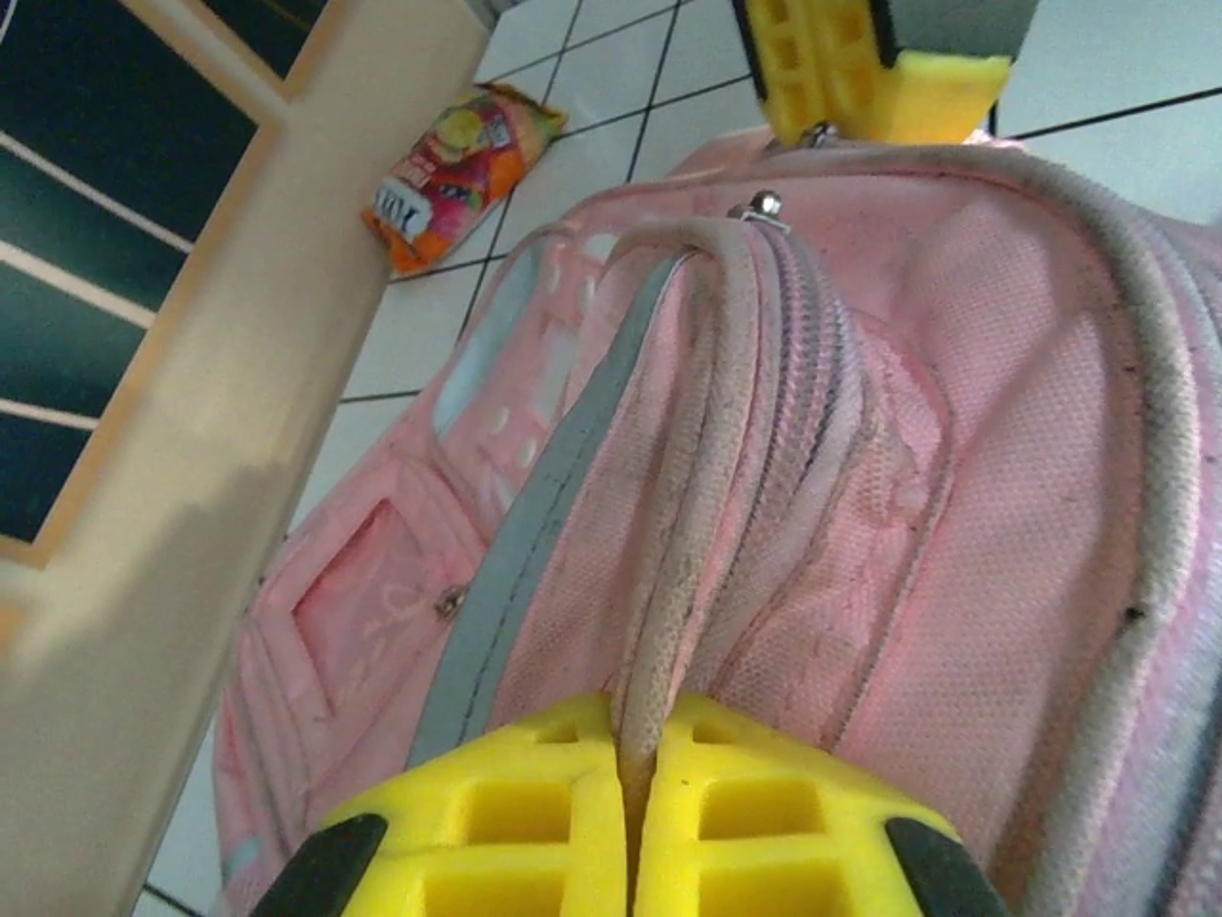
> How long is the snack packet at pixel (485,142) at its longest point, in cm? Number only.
14.2
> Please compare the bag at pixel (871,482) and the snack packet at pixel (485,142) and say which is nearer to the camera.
bag
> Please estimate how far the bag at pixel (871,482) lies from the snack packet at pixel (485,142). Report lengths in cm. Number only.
47.7
